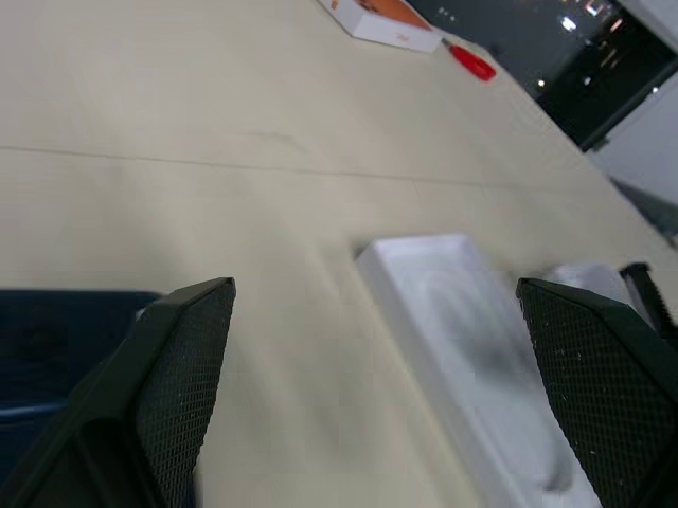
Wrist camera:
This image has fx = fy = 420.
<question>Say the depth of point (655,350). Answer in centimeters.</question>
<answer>Approximately 6.5 centimeters</answer>
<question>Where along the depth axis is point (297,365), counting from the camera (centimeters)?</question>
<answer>Approximately 19.2 centimeters</answer>
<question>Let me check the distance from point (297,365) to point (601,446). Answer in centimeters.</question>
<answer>Approximately 13.8 centimeters</answer>
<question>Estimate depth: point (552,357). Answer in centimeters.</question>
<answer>Approximately 8.7 centimeters</answer>
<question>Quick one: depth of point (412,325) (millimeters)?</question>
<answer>Approximately 229 millimeters</answer>
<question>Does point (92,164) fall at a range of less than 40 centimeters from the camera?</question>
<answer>Yes</answer>
